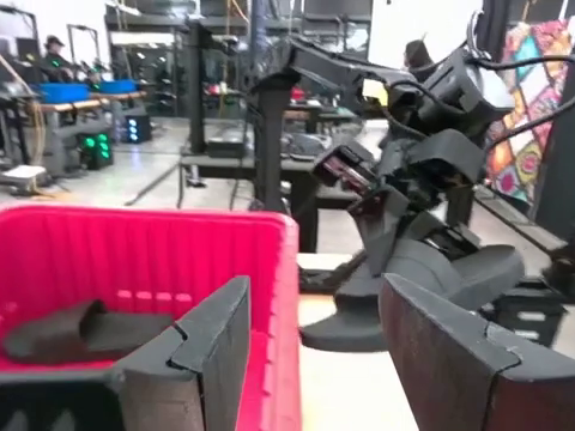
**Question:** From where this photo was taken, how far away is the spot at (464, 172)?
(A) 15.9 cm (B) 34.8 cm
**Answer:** B

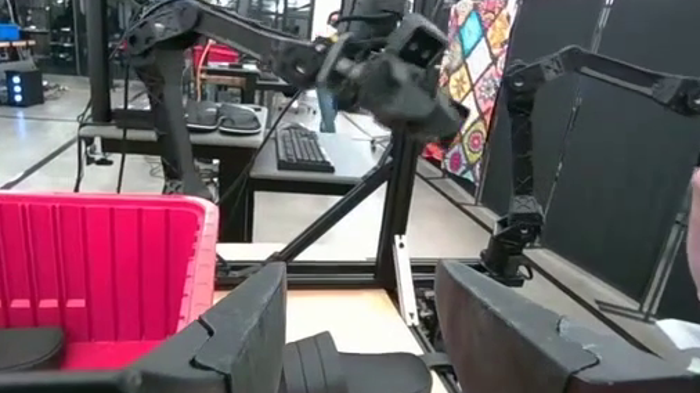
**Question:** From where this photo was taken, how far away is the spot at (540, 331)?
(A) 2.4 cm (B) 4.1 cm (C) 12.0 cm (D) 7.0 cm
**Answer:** D

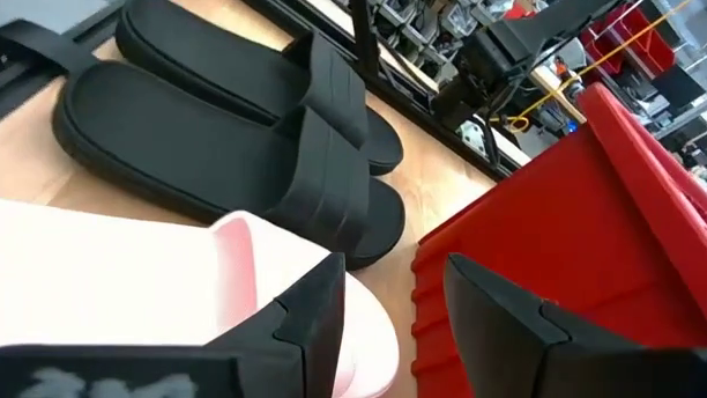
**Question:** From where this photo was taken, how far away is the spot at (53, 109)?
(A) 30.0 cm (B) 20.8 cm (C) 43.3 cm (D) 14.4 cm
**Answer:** B

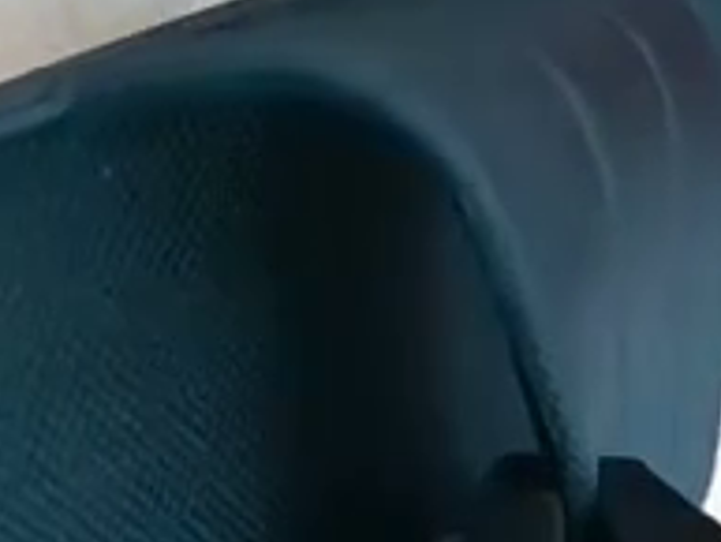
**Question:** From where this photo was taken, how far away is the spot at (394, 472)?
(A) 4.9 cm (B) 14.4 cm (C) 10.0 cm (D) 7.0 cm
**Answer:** B

